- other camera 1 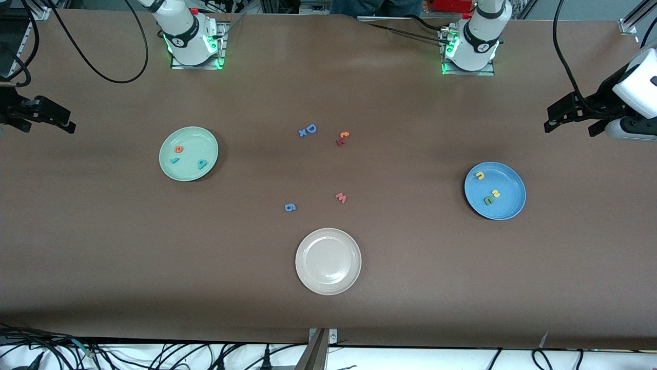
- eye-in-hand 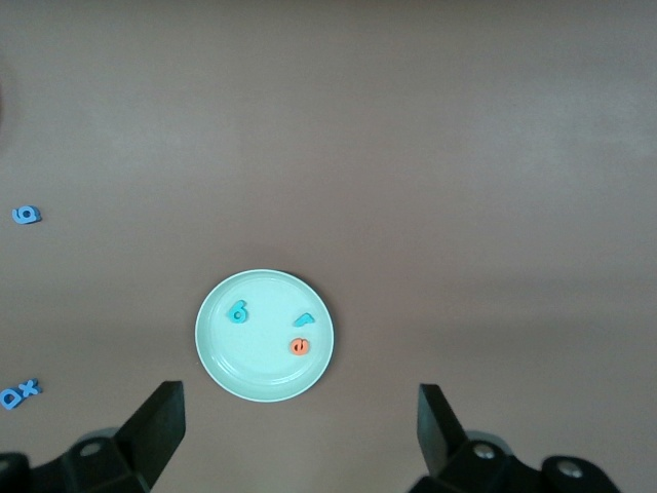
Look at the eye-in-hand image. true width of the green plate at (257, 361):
0.20 meters
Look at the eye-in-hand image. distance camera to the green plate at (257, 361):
0.59 meters
